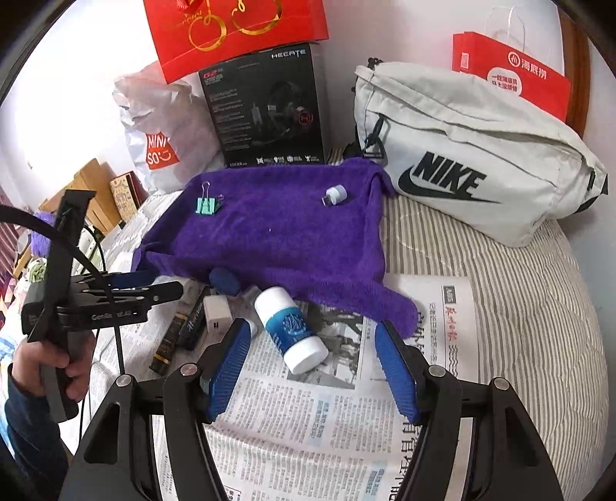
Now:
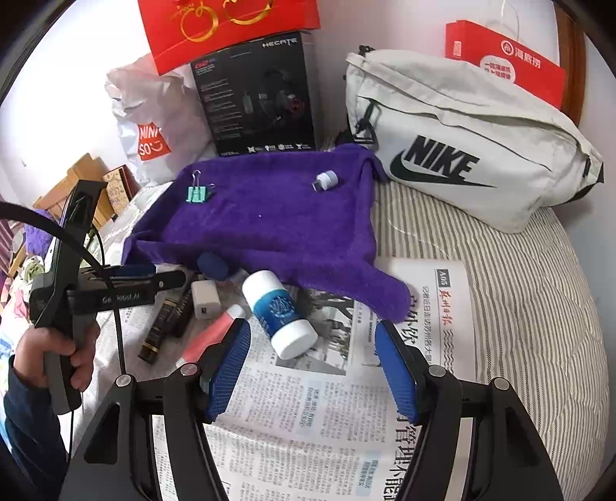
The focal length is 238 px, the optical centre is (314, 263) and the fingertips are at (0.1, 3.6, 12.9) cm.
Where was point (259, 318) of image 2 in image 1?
[271, 334]
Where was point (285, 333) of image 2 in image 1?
[297, 350]
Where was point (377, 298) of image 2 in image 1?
[385, 314]
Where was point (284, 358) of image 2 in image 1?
[295, 372]
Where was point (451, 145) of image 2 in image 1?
[458, 162]
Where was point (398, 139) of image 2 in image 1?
[407, 155]
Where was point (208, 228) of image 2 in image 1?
[218, 241]
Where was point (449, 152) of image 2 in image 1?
[457, 168]
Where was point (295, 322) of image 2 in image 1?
[307, 339]
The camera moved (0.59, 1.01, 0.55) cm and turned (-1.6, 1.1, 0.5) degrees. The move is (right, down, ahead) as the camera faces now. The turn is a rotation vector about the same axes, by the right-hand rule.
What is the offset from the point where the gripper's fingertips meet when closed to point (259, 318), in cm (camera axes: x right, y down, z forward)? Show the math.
Same point in image 1: (271, 334)
Lens distortion: small
With the camera's turn undone = (271, 334) rotated by (1.6, -1.1, -0.5) degrees = (267, 327)
Shift in y = 327 - 318 = 9 px, too small to triangulate
Depth ≈ 19.0 cm
Right of the camera ≈ -4.5 cm
Down from the camera ≈ 4.5 cm
From the fingertips = (right, down, depth) - fingertips = (-4.5, 4.5, 19.0) - (0.1, 3.6, 12.9) = (-4.6, 0.9, 6.1) cm
Is that point where the fingertips would close? no
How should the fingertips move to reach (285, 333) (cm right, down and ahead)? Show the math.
Same point in image 1: (297, 350)
Lens distortion: too large to triangulate
Depth ≈ 17.0 cm
Right of the camera ≈ -2.1 cm
Down from the camera ≈ 5.2 cm
From the fingertips = (right, down, depth) - fingertips = (-2.1, 5.2, 17.0) - (0.1, 3.6, 12.9) = (-2.2, 1.6, 4.1) cm
Is that point where the fingertips would close? no
